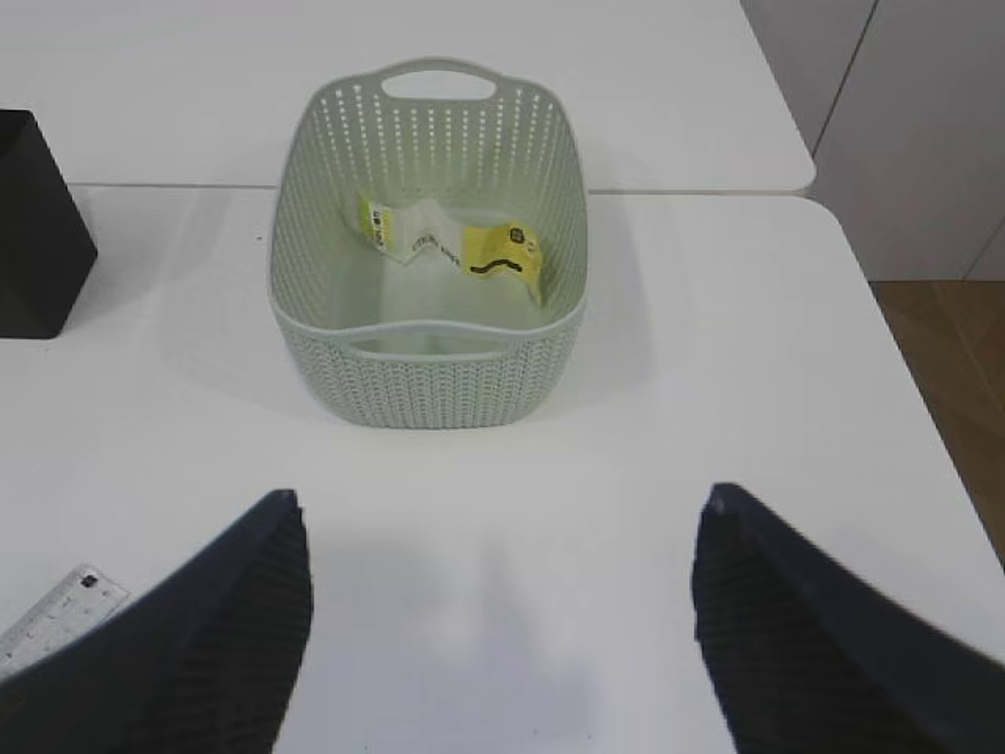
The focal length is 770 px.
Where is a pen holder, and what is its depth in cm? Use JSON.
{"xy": [40, 220], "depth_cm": 41.7}
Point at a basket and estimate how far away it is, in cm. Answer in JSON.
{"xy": [432, 362], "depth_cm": 34.8}
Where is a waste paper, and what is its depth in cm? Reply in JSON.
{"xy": [503, 256], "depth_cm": 47.6}
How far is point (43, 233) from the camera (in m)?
0.422
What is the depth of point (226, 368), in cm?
43.6
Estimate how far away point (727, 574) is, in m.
0.105
